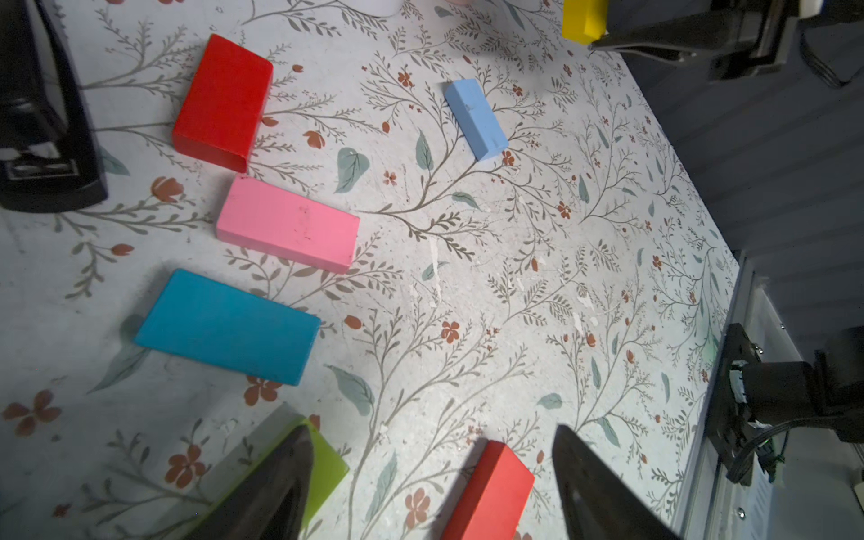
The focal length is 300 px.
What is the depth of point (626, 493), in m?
0.068
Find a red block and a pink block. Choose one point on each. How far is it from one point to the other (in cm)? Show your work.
Red block: at (214, 132), depth ≈ 14.0 cm
Pink block: at (271, 222), depth ≈ 14.3 cm
Difference in the image plane ≈ 4.6 cm
Depth difference = 14.3 - 14.0 = 0.3 cm
Distance = sqrt(difference in the image plane^2 + depth difference^2) = sqrt(4.6^2 + 0.3^2) = 4.6 cm
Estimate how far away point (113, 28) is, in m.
0.144
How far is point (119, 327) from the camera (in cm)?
11.7
